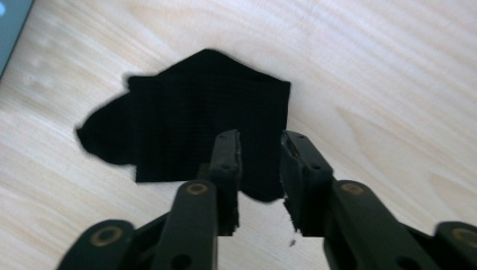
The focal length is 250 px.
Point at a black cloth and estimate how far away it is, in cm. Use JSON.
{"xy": [153, 131], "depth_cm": 17.0}
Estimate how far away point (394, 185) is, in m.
0.178
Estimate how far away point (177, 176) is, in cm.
18.1
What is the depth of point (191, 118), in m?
0.171
